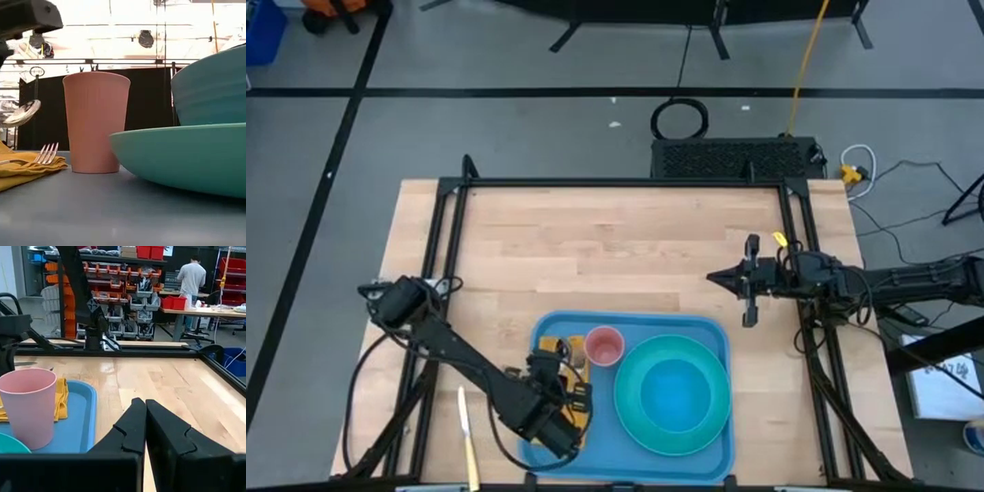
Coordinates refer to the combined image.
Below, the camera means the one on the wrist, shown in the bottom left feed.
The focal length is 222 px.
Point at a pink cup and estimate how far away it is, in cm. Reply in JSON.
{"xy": [27, 406], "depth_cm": 28.5}
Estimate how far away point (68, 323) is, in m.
2.536
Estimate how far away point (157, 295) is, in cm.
218.8
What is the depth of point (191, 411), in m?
0.449
